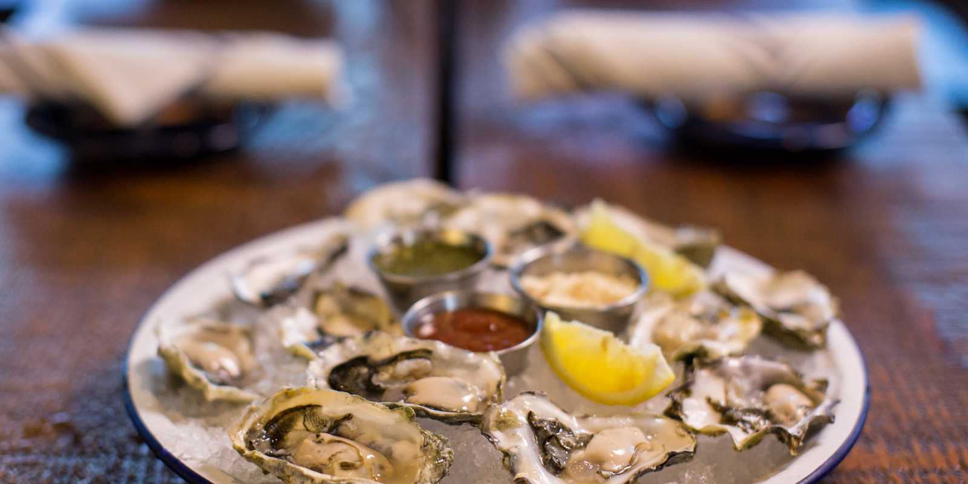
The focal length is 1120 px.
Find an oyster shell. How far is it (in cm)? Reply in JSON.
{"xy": [411, 376], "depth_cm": 46.6}
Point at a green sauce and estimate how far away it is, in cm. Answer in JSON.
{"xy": [427, 259], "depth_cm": 58.4}
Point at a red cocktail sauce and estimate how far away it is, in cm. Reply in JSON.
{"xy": [474, 329], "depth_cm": 51.9}
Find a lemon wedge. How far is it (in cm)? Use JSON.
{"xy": [643, 254], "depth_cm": 56.3}
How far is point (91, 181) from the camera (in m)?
0.76
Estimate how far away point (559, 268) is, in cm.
57.1
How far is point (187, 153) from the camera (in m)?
0.77
